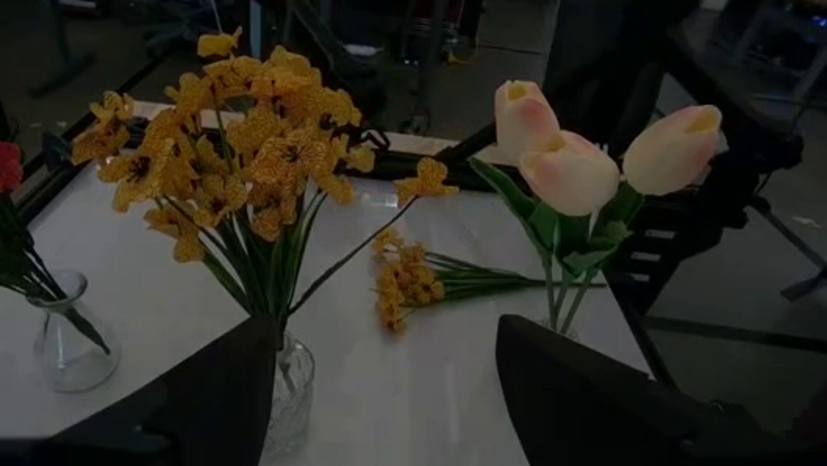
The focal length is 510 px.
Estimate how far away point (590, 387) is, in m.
0.072
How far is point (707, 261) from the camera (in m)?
2.246
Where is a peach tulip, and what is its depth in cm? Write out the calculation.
Pixel: (671, 152)
Edge pixels: (652, 125), (699, 172)
Size in the image = √((699 - 652)² + (172 - 125)²) = 66 px
Actual size ≈ 2.9 cm
Distance = focal length × actual size / size in the image = 510 × 2.9 / 66 = 22.4 cm
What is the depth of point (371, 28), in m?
3.158
